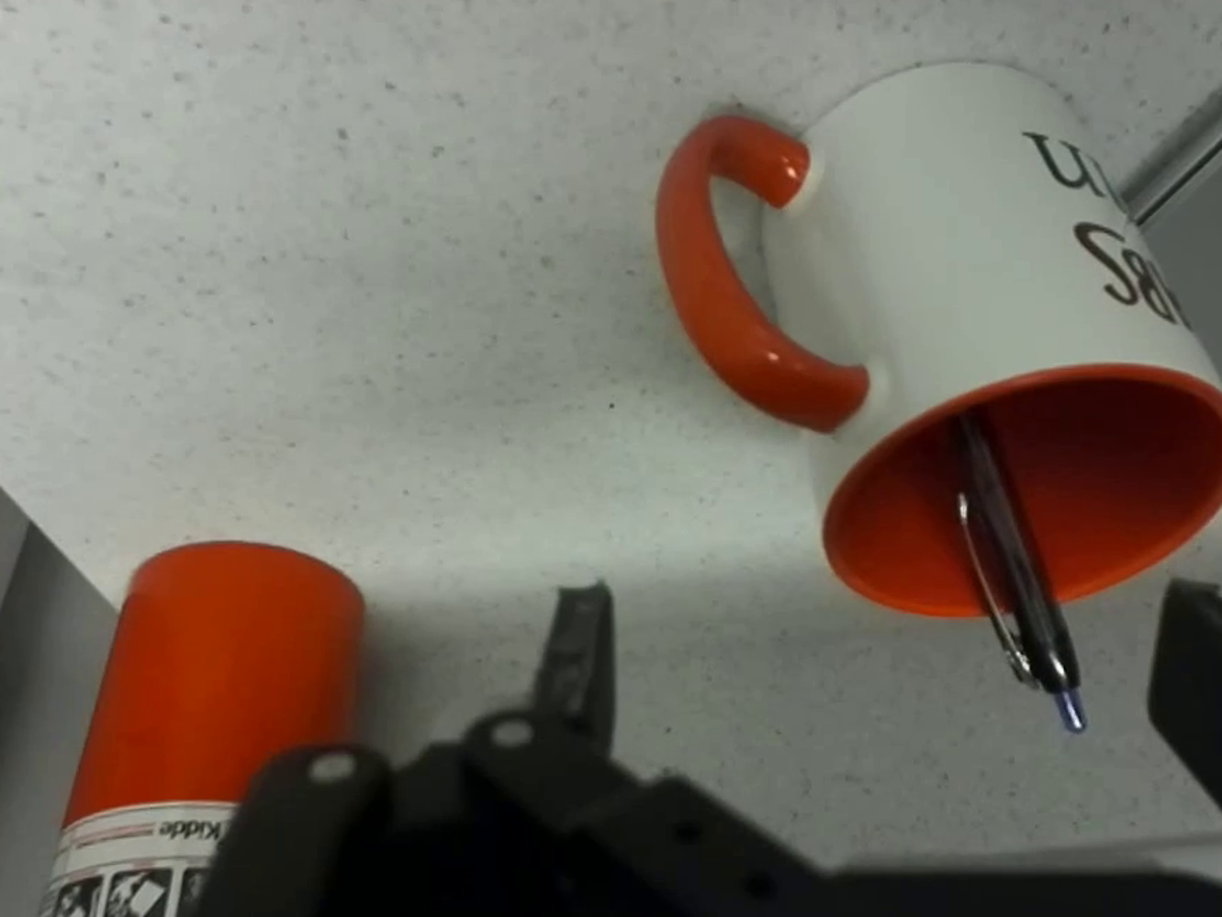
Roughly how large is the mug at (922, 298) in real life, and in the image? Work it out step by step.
True size: about 12.3 cm
Edges: (824, 117), (1083, 595)
Size in pixels = sqrt((1083 - 824)^2 + (595 - 117)^2) = 544 px
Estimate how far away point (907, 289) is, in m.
0.195
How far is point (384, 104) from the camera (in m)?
0.229
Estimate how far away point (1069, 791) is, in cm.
38.9
